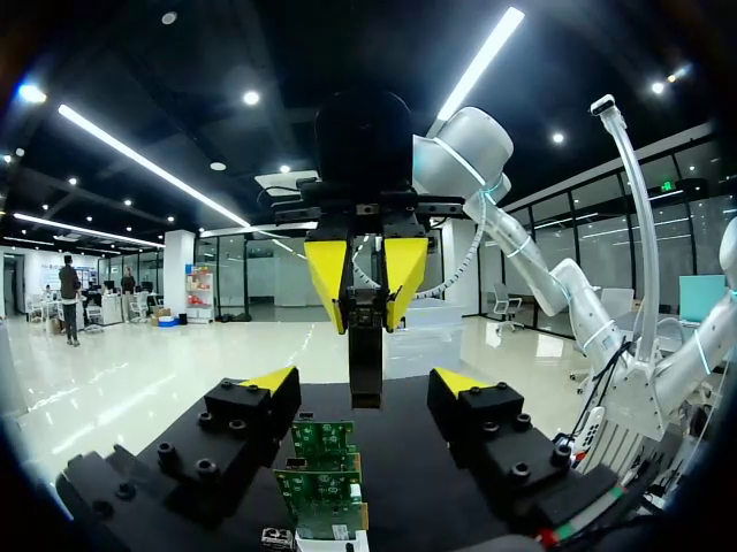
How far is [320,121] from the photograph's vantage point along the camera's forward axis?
14.0 centimetres

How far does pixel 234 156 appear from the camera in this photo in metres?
2.562

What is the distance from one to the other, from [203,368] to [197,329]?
2.523 metres

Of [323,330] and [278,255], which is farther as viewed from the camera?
[278,255]

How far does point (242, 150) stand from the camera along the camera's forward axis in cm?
245.2

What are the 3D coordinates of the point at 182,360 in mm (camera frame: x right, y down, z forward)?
(-2562, 1098, 2429)

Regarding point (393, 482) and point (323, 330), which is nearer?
point (393, 482)

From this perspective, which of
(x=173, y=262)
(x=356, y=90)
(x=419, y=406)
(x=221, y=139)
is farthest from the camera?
(x=173, y=262)

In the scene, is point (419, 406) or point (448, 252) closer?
point (419, 406)

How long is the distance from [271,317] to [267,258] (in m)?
1.456

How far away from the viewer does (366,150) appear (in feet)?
0.501

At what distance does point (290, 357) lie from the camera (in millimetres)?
3064

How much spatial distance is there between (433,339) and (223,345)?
10.575 ft

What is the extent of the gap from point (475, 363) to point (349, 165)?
3.053 m

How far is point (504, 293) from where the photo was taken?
457.3 centimetres

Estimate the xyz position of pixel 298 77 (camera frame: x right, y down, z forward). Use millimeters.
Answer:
(-615, -1731, 1462)

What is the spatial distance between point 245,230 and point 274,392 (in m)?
6.246

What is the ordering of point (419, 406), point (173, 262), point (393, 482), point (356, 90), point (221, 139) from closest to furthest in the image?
point (356, 90), point (393, 482), point (419, 406), point (221, 139), point (173, 262)

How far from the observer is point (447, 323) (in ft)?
7.826

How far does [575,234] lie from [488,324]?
2755 mm

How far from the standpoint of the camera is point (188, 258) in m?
4.843

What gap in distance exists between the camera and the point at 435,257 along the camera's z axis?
6.023 m

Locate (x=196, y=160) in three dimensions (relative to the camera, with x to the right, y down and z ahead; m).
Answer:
(-2.387, -1.639, 2.377)
